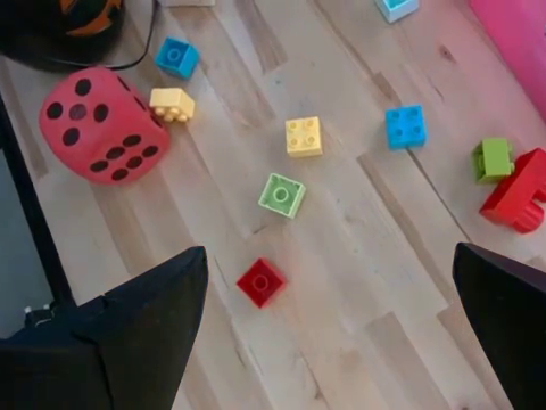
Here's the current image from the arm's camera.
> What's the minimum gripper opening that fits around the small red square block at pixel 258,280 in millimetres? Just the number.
36
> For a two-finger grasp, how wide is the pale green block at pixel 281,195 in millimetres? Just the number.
37
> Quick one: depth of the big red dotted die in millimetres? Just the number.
316
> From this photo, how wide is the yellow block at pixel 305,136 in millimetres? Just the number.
34
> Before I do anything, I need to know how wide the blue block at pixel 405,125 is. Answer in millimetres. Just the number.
34
